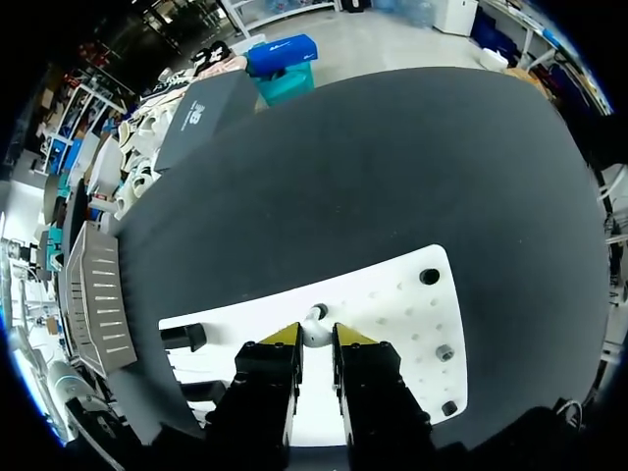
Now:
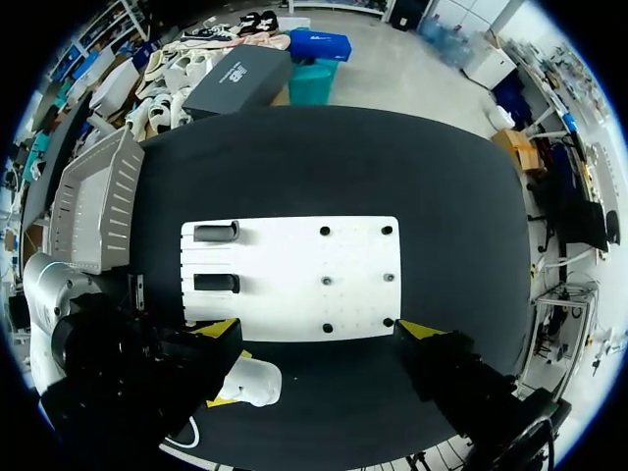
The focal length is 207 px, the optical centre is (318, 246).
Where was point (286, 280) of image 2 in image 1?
hidden
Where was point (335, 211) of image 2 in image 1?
[331, 267]
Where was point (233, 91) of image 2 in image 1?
[196, 134]
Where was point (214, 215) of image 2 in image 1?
[182, 307]
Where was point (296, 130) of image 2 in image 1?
[244, 154]
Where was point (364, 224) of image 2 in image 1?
[387, 277]
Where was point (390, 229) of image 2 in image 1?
[434, 273]
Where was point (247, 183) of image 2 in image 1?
[202, 256]
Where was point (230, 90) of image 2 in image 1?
[193, 134]
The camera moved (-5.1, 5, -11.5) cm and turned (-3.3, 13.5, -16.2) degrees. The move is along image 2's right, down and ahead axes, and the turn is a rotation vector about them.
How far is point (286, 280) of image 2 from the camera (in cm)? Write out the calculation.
Same point in image 1: hidden, so can't triangulate
Depth ≈ 24.8 cm
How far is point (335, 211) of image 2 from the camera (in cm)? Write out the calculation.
Same point in image 1: (331, 267)
Lens distortion: small
With the camera's turn undone = (331, 267) rotated by (3.3, -13.5, 16.2) degrees = (278, 251)
Parallax in x = 278 − 335 = -57 px
Pixels from centre = 278 − 318 = -40 px
Depth = (focal length × move right − pixels from centre × move ahead) / parallax = (207 × (-5.1) − (-40) × (-11.5)) / (-57) = (-1055.7 − 460) / (-57) = -1515.7 / (-57) = 26.6 cm
